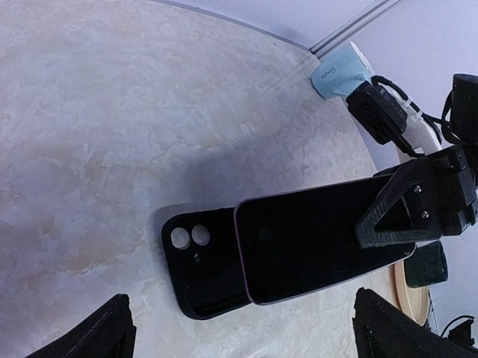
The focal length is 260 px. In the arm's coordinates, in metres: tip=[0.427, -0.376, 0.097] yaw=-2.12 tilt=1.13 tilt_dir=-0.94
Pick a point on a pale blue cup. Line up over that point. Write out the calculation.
Pale blue cup: at (344, 68)
Spot straight below the gripper: (158, 311)
Gap right in the image ≈ 0.242 m
Gap up in the image ≈ 0.374 m
Image right, in the arm's axes = (cos(yaw), sin(yaw)) = (cos(-2.12), sin(-2.12)) = (-0.522, -0.853)
Image up, in the arm's axes = (-sin(yaw), cos(yaw)) = (0.853, -0.522)
Move = gap right × image right + gap up × image up = 0.242 × (-0.522, -0.853) + 0.374 × (0.853, -0.522) = (0.193, -0.402) m
New position = tip + move = (0.427, -0.376) + (0.193, -0.402) = (0.620, -0.778) m
Distance to move = √(0.193² + (-0.402)²) = 0.446 m
Lined up before the move (within 0.02 m)? 0.446 ≥ 0.02, so no
